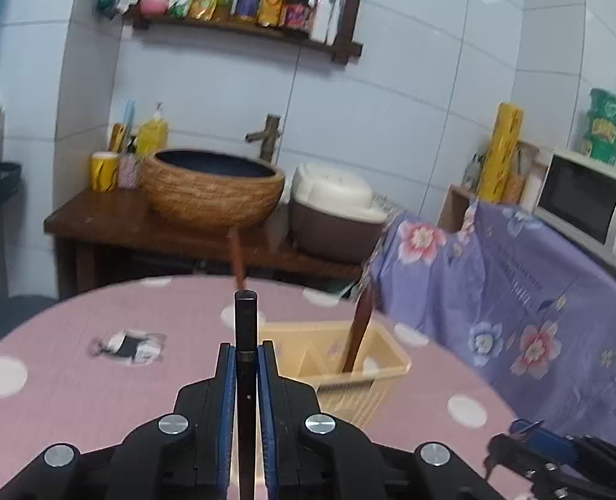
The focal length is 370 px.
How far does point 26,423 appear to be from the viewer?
272 mm

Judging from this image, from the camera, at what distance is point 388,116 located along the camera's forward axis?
125.4cm

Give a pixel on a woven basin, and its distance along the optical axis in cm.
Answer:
(213, 183), 80.0 cm

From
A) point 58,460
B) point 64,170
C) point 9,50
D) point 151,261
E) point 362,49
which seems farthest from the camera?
point 362,49

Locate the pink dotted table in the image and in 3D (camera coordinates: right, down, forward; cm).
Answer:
(53, 385), at (-29.0, 15.9, 33.4)

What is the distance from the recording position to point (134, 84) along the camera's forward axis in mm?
1036

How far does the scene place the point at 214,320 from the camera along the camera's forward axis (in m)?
0.557

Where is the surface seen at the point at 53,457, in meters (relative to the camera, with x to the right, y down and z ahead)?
(-0.051, 0.044, 0.054)

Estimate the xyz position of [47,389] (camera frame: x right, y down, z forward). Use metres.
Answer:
(-0.293, 0.163, 0.325)

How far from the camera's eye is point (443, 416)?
1.560ft

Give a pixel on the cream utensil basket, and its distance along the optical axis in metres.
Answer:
(336, 366), 0.358 metres

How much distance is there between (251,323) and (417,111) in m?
1.342

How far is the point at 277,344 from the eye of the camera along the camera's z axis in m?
0.324

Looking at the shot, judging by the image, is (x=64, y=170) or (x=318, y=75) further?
(x=318, y=75)

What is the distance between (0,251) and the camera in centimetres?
74.6

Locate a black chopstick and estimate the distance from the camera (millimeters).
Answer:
(246, 433), 110 millimeters

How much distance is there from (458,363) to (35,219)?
1029 mm

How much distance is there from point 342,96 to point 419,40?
0.380 m

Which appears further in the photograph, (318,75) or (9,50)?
(318,75)

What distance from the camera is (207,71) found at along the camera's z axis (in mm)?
1077

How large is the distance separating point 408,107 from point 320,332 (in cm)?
114.8
